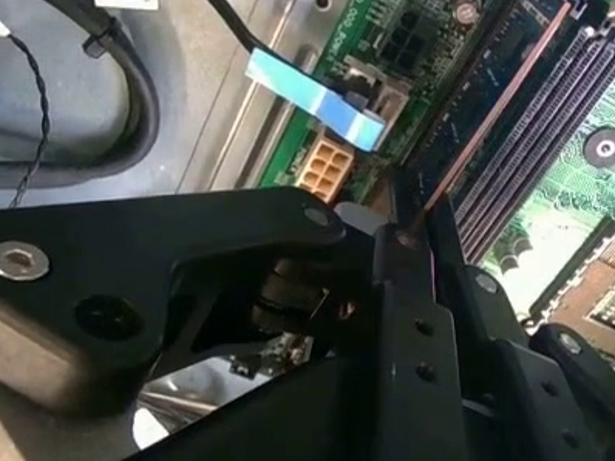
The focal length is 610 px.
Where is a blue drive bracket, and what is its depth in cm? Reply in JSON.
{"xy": [303, 92], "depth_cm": 14.3}
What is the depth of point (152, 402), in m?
0.216
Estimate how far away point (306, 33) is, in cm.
16.2
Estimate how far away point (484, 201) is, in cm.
17.0
